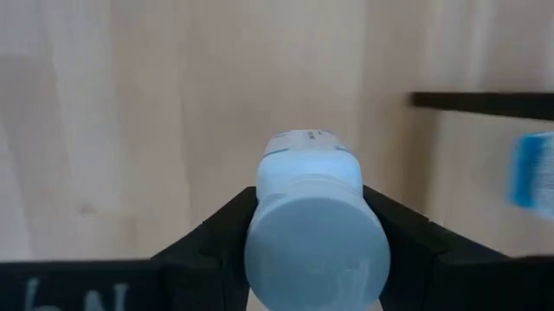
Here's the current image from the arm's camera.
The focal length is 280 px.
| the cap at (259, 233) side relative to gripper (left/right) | left |
